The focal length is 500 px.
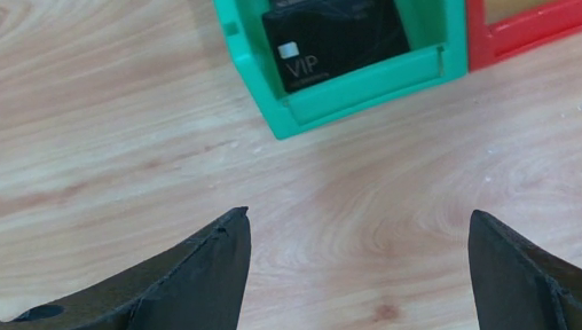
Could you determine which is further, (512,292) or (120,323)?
(512,292)

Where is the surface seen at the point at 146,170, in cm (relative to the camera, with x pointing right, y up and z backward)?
(-9.3, -0.3, -33.9)

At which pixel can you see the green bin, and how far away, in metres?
(361, 93), 0.281 metres

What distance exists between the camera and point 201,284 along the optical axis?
10.7cm

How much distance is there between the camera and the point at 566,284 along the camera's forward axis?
8.5 cm

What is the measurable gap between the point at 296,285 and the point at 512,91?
0.19m

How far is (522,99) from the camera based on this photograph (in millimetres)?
305

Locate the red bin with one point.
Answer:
[556, 24]

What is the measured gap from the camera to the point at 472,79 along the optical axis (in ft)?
1.01

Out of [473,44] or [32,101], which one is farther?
[32,101]

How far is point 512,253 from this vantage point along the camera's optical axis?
10.3cm

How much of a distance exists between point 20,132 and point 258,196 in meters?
0.16

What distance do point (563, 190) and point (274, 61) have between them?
0.676 feet

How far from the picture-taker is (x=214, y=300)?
0.12 m

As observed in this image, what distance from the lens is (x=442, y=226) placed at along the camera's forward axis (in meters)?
0.31

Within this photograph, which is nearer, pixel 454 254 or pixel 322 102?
pixel 322 102

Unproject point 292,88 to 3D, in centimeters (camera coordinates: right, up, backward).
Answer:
(0.2, 4.9, -32.2)

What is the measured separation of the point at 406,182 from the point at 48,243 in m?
0.24

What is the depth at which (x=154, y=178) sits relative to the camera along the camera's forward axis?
0.34 metres
